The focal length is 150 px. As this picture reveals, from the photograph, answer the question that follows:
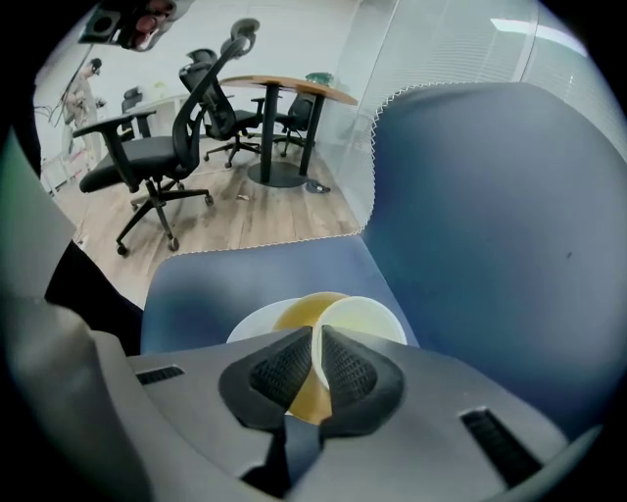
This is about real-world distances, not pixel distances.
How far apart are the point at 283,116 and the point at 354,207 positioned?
1.472 metres

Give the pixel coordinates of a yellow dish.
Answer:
(299,312)

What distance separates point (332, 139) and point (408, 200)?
184.3 cm

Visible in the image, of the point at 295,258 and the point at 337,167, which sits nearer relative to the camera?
the point at 295,258

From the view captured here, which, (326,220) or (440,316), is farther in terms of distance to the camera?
(326,220)

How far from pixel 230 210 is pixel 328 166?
132.4 cm

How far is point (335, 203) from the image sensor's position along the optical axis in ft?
4.090

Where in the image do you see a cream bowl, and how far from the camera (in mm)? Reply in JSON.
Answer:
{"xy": [368, 317], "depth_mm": 129}

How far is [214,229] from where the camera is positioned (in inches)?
30.65

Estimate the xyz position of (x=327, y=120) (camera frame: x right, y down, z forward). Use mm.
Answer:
(140, -1784, 1599)

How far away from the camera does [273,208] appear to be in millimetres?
1017

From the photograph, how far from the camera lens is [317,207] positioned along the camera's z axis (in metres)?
1.150

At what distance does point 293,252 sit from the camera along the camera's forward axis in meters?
0.253

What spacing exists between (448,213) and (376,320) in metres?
0.152

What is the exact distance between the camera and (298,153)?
1.823m

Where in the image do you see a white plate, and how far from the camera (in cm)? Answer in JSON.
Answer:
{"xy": [252, 328], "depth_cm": 15.4}

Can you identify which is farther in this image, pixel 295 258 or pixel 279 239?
pixel 279 239

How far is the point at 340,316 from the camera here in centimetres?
12.9

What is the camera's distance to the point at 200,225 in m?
0.771

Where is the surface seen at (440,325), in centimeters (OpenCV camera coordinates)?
(17.0, 9.9, 15.8)
